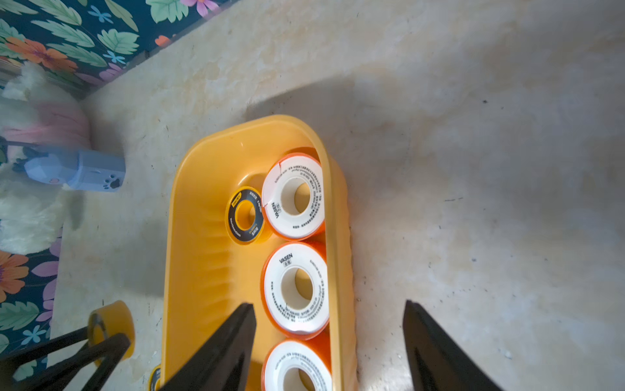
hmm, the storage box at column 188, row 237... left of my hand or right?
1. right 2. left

2.

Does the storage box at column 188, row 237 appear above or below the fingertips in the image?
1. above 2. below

1.

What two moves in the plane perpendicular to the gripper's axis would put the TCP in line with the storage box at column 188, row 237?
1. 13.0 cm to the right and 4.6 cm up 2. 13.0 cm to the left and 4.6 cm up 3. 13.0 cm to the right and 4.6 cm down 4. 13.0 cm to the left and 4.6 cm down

4.

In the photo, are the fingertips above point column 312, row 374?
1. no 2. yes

2.

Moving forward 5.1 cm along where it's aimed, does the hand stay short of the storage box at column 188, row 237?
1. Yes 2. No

1.

